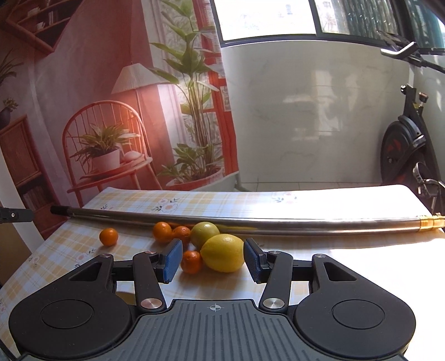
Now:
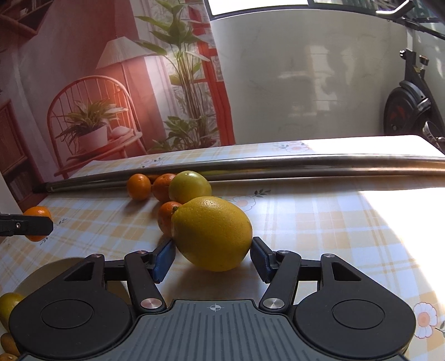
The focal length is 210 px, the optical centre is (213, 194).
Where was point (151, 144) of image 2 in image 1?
[160, 169]
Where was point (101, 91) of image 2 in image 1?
[116, 116]
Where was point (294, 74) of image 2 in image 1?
[298, 105]
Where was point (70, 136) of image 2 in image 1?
[84, 157]
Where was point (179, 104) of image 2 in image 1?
[188, 132]
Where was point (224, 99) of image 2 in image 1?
[230, 128]
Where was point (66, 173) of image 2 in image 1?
[78, 191]
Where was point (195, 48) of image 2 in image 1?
[205, 78]
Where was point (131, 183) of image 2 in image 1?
[156, 230]
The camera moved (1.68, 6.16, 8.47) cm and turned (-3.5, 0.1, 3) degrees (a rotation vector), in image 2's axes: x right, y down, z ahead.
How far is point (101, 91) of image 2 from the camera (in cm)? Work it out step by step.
Match in image 1: (116, 116)
Lens distortion: too large to triangulate
Depth ≈ 73.3 cm
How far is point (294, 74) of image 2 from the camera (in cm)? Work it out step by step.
Match in image 1: (298, 105)
Lens distortion: too large to triangulate
Depth ≈ 102.4 cm
